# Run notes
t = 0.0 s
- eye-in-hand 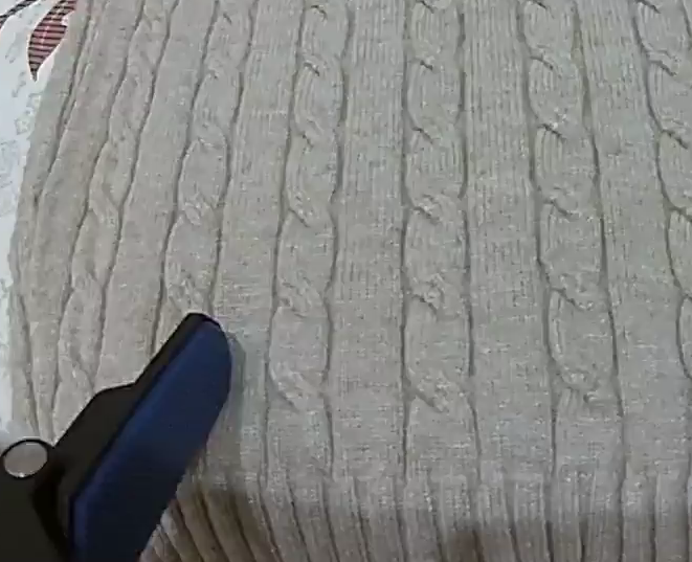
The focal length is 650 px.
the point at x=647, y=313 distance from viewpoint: 11 cm
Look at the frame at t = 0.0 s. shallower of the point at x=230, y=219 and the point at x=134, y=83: the point at x=230, y=219
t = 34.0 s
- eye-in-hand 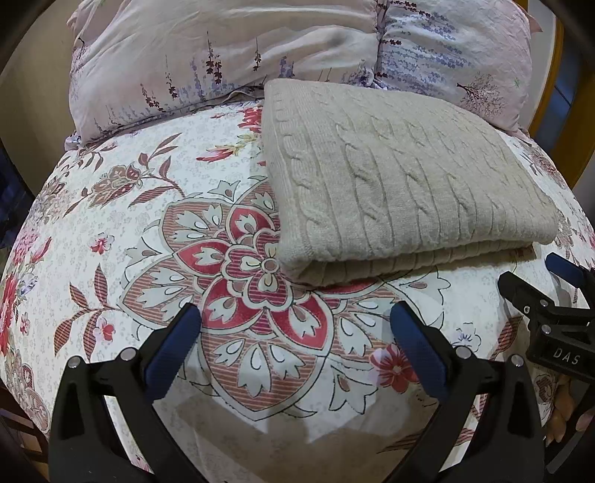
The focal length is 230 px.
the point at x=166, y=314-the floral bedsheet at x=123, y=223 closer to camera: the point at x=166, y=314
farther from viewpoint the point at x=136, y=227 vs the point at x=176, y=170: the point at x=176, y=170
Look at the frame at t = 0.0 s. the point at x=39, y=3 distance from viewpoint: 19 cm
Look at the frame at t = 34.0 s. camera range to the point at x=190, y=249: 13 cm
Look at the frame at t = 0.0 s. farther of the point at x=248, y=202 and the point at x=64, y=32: the point at x=64, y=32
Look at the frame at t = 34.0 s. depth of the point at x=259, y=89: 27 cm
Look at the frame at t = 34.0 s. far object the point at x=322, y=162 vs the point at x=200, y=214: the point at x=200, y=214
